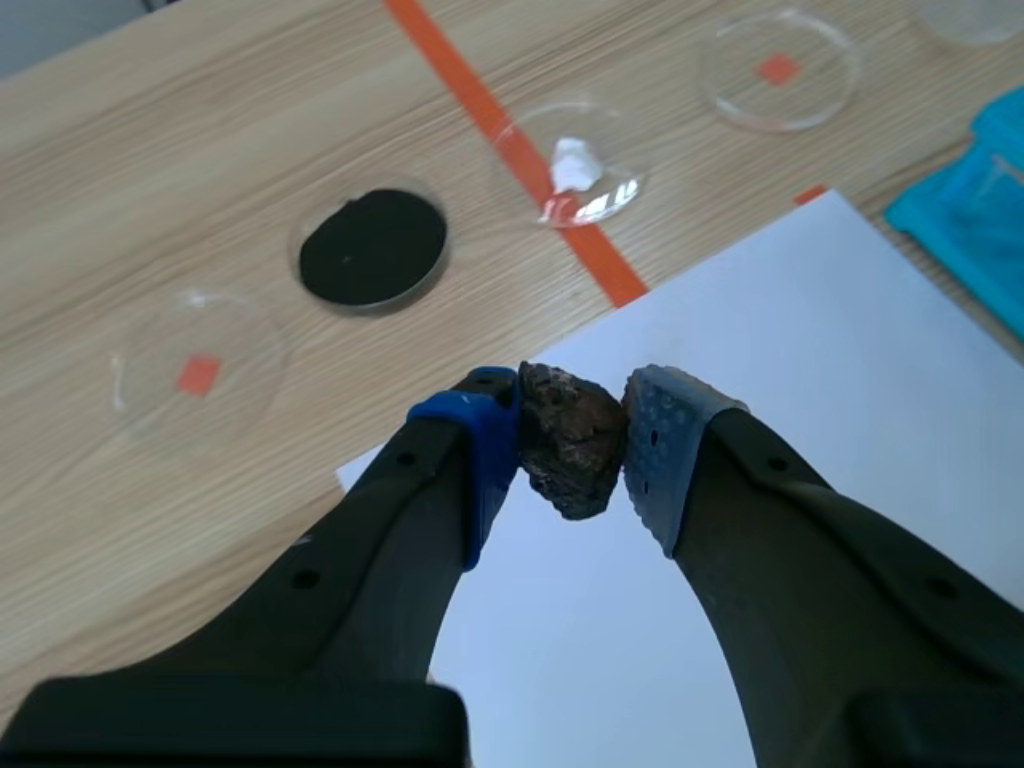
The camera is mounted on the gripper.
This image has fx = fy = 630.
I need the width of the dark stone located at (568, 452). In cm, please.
~2 centimeters
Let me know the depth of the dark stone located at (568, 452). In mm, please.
~129 millimeters
